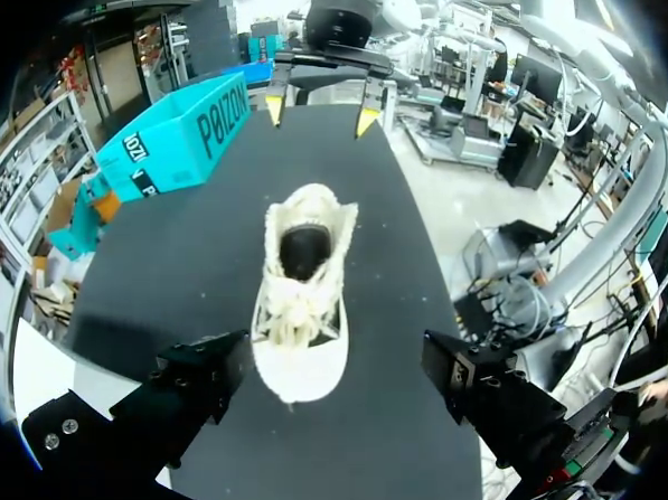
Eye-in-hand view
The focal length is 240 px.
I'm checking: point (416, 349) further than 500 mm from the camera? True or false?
False.
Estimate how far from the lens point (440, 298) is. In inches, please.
10.8 in.
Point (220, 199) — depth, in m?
0.387 m.
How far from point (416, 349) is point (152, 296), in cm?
36.3 cm.
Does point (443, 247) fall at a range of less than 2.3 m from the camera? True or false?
True.
